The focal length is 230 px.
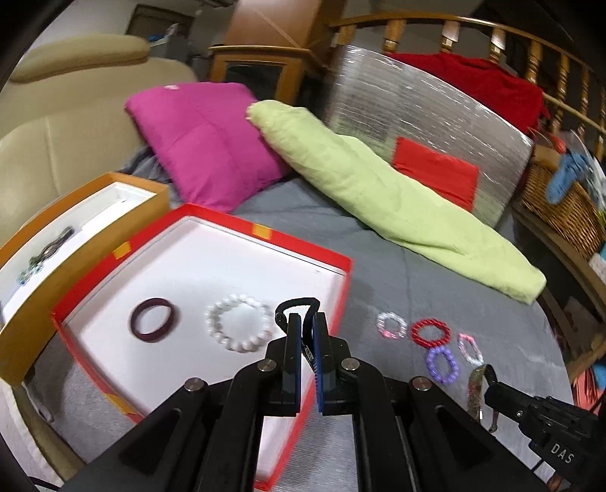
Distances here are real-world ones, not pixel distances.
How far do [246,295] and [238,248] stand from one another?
86 millimetres

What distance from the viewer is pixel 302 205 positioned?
1.544 feet

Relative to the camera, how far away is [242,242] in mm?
317

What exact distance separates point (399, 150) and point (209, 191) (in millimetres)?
830

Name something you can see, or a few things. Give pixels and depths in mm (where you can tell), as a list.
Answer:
- white pearl bracelet (241,326)
- red tray (265,234): 310 mm
- long green pillow (379,196): 430 mm
- magenta pillow (212,139): 368 mm
- wicker basket (564,211)
- silver foil board (417,113): 757 mm

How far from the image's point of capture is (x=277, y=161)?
46.7 cm

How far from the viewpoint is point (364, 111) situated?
838 millimetres

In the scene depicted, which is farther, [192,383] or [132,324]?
[132,324]

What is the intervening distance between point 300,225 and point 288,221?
0.88 inches

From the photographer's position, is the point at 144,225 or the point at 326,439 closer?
the point at 326,439

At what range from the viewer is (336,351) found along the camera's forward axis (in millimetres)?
93

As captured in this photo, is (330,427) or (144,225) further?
(144,225)

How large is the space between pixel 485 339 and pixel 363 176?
1.248 feet

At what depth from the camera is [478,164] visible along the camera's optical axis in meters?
0.76

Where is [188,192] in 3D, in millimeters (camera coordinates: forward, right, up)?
(349, -193, 115)

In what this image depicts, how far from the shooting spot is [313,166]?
0.42 metres

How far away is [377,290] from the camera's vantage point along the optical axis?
323 millimetres

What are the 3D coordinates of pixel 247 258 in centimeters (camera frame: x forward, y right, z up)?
(29.3, -7.1, 0.2)
